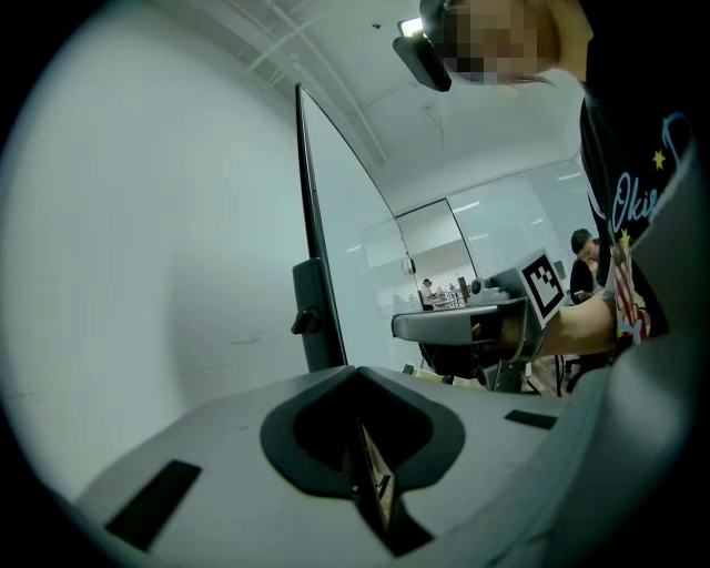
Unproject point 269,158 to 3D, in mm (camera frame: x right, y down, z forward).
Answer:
(-498, -728, 779)

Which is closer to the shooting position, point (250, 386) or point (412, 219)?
point (250, 386)

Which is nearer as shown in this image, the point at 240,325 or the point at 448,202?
the point at 240,325

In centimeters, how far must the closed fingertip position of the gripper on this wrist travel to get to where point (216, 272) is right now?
55.7

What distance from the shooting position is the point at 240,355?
430 mm

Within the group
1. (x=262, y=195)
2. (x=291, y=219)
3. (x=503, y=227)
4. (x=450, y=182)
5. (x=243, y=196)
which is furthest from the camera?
(x=450, y=182)

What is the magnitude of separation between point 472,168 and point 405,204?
43.30 inches

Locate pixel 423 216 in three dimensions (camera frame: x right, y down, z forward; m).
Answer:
(0.987, -0.957, 2.232)

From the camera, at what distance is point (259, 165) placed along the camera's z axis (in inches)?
27.61

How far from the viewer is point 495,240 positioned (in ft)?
5.540

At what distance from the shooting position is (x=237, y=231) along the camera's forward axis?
541 millimetres

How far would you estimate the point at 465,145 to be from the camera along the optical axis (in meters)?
1.761

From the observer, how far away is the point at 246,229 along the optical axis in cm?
58.0

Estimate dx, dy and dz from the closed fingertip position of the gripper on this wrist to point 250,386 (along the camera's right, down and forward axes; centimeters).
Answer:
(-32.9, 26.5, 30.7)

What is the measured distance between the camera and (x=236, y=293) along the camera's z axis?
485mm

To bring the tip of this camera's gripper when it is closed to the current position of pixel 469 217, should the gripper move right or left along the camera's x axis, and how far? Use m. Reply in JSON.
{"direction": "right", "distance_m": 1.460}

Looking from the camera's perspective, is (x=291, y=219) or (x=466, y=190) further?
(x=466, y=190)

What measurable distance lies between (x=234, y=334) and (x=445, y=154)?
3014 mm

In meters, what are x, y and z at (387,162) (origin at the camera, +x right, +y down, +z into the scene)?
(0.518, -1.901, 2.284)

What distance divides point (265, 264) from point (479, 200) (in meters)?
2.481

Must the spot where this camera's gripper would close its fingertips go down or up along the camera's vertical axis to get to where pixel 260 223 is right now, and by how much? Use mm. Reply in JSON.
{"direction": "up", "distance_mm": 310}

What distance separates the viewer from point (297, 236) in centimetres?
85.0

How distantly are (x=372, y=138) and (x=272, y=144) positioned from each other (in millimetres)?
1650

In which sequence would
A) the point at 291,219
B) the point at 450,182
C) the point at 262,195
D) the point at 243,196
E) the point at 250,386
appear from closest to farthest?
the point at 250,386, the point at 243,196, the point at 262,195, the point at 291,219, the point at 450,182

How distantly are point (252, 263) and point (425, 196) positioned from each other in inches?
91.51

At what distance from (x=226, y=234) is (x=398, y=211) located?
221.3 cm

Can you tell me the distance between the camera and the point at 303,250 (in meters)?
0.860
